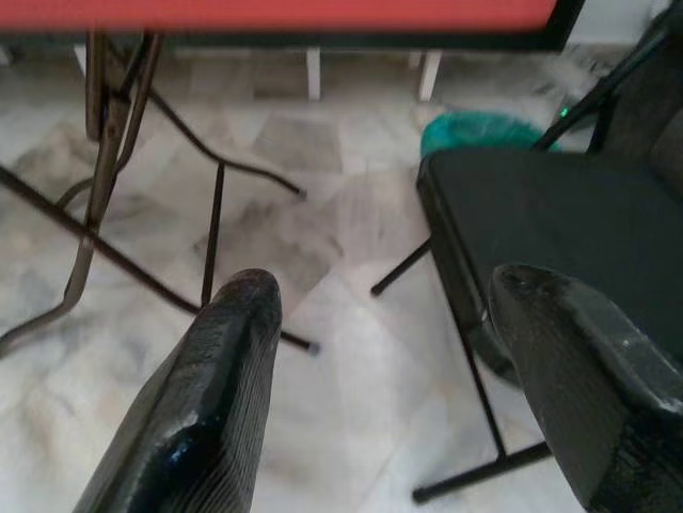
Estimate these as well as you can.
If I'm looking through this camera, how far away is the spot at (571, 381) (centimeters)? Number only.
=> 7.0
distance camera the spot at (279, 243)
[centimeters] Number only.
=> 106.3
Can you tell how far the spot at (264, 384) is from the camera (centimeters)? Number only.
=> 7.7
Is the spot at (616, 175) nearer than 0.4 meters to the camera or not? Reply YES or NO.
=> NO
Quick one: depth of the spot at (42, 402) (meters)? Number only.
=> 0.784
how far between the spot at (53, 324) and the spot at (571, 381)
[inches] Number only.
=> 41.2
